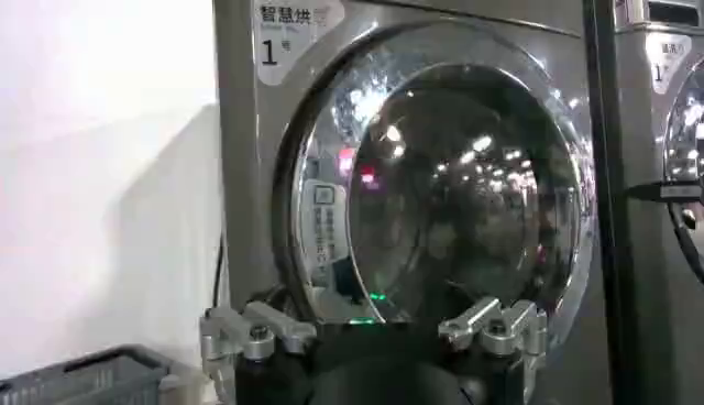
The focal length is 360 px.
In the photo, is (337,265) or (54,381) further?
(54,381)

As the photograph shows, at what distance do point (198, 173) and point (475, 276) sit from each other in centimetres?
93.3

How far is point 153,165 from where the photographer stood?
3.609 ft

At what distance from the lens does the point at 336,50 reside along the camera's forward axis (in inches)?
19.62

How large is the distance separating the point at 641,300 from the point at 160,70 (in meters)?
1.366

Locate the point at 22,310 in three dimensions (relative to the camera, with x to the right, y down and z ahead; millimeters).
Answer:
(-848, 266, 927)

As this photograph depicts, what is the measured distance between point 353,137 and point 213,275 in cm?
87.8

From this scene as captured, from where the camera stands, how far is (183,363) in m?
1.054

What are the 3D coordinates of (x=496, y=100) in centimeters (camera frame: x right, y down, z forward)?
(22.5, -16.6, 56.6)

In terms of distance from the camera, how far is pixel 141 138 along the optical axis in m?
1.087

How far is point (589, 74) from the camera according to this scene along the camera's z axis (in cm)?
71.3

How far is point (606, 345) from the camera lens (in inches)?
27.64

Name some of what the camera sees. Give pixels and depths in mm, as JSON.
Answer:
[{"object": "dryer door", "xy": [440, 187], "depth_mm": 572}]

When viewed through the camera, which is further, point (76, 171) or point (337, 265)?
point (76, 171)

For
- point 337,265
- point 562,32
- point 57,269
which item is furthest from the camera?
point 57,269

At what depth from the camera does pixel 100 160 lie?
103.2 cm

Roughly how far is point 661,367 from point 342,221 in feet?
2.310

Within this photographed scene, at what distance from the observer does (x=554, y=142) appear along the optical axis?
57.4 cm
